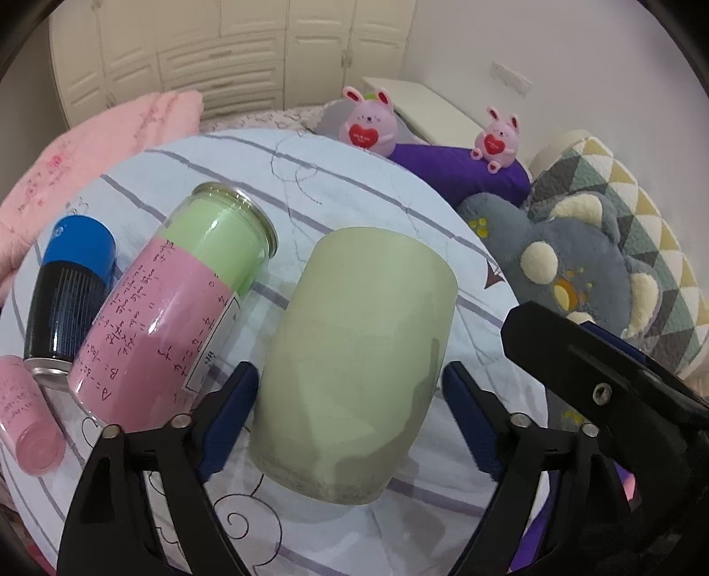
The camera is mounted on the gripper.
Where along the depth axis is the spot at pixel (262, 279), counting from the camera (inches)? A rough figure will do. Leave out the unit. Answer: 7
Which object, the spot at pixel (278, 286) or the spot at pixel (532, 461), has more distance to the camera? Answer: spot at pixel (278, 286)
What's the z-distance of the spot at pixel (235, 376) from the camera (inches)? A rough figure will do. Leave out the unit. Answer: 4
